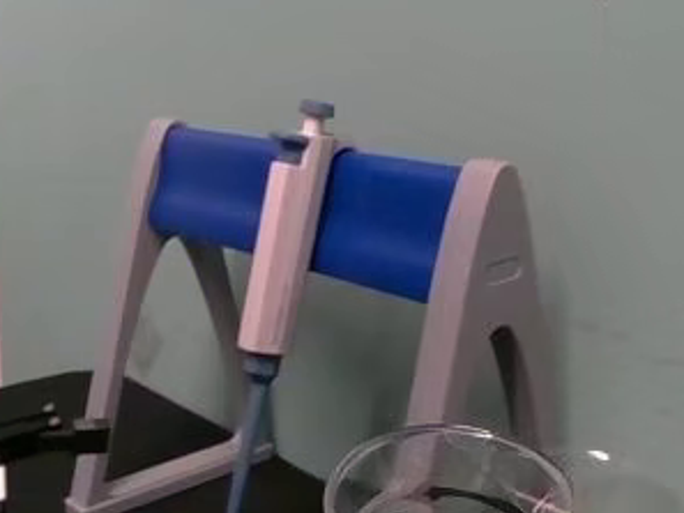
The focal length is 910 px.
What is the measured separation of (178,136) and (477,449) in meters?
0.47

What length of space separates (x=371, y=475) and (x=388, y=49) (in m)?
0.45

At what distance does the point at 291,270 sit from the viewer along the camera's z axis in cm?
47.9

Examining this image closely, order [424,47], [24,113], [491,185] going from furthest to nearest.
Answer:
[24,113] > [424,47] > [491,185]

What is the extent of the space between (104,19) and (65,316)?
0.33 meters

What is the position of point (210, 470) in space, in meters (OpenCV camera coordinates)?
(-0.098, 0.162, 0.689)

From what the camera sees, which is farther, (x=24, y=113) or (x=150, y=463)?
(x=24, y=113)

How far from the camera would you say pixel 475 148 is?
0.54 m

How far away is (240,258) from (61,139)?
320 millimetres

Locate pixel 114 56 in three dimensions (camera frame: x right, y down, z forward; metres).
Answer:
(-0.203, -0.179, 0.829)

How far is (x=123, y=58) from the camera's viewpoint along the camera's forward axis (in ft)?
2.68

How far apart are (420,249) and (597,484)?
0.16 meters

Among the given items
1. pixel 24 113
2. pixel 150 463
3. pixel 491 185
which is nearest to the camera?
pixel 491 185

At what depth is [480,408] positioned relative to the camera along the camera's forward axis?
55.9 centimetres

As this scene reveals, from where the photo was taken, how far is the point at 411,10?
1.825 ft

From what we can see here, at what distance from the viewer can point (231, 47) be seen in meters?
0.70

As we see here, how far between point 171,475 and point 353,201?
0.30 metres

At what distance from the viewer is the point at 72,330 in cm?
97.5

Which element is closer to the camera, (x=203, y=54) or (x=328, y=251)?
(x=328, y=251)

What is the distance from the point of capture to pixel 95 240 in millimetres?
905

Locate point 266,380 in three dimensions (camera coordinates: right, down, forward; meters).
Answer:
(-0.040, 0.067, 0.489)

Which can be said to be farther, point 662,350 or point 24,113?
point 24,113

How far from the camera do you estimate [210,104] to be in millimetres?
729
